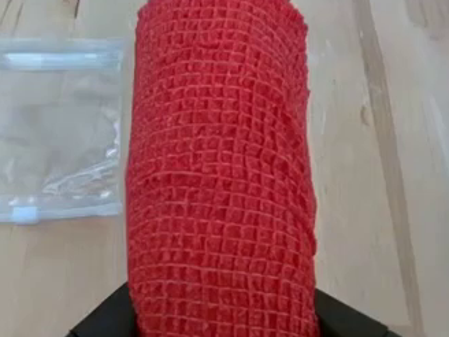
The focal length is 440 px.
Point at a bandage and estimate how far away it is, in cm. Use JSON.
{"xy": [222, 186], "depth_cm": 8.2}
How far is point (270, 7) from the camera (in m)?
0.098
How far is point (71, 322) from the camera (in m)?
0.236
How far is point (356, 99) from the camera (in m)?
0.312
